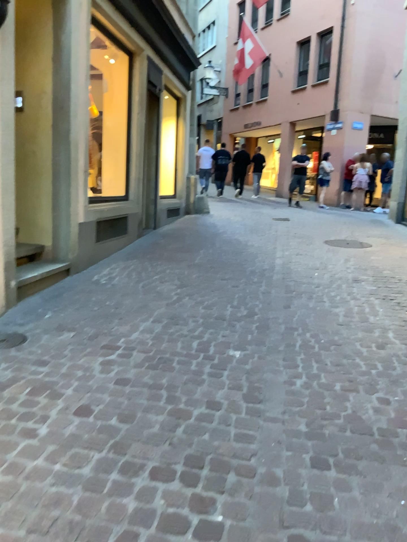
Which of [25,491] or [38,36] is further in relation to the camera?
[38,36]

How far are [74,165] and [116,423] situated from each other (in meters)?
3.01

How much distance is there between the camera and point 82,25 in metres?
4.21

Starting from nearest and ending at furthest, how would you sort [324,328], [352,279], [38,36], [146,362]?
[146,362], [324,328], [38,36], [352,279]

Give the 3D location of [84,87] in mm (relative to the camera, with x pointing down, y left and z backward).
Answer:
(-1730, 1143, -4375)

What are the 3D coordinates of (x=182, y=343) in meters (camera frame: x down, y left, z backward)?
(0.53, 0.14, -3.07)

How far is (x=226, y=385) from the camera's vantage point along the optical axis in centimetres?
251

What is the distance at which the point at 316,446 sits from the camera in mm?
1999

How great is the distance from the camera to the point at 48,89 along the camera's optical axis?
429cm

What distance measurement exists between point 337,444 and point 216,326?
1521 mm

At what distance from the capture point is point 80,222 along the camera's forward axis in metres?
4.62

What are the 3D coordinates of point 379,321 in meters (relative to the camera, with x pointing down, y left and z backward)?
(0.45, -1.41, -3.61)

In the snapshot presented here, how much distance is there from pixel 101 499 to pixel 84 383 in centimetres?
90

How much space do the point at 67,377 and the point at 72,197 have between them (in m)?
2.37

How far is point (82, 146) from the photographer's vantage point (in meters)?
4.48

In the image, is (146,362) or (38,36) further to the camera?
(38,36)

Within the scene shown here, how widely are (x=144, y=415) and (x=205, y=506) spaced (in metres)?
0.64

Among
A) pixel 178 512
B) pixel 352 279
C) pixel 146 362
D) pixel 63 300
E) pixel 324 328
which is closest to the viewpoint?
pixel 178 512

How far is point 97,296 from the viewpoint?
12.9 feet

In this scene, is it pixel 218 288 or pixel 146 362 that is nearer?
pixel 146 362

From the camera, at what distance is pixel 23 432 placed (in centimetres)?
201

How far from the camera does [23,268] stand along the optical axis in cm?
397

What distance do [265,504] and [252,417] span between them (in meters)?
0.57
